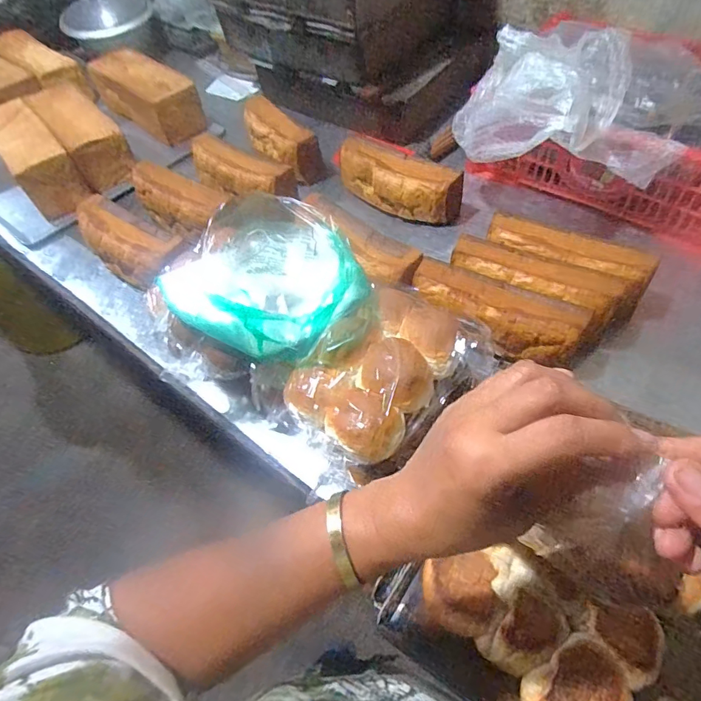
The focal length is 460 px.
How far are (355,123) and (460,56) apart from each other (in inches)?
9.55

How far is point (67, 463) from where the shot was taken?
1526 millimetres

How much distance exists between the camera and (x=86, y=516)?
1.570m

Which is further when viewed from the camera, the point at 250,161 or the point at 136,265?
the point at 250,161

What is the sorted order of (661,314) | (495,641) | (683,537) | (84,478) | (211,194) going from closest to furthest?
(683,537), (495,641), (661,314), (211,194), (84,478)

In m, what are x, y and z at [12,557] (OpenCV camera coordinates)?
(-1.047, 0.644, 1.432)

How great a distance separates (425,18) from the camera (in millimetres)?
818

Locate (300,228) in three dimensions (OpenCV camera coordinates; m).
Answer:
(-0.052, -0.128, 0.484)

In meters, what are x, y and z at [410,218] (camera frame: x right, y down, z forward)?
(0.100, -0.220, 0.762)

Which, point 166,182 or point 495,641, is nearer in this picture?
point 495,641

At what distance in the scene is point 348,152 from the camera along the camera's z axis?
2.536 feet

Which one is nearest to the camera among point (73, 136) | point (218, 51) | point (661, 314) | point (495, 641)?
point (495, 641)

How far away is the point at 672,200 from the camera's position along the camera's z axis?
2.171 ft

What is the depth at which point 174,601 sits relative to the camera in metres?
0.285

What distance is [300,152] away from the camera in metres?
0.809

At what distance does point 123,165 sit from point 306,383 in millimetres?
718

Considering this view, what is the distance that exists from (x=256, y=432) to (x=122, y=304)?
1.087 ft

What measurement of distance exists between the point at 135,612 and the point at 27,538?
159.4cm

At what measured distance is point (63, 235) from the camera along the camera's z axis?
84.1cm

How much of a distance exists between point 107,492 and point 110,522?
106mm

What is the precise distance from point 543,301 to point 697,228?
0.312 metres

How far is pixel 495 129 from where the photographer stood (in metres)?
0.615

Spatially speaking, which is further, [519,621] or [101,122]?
[101,122]
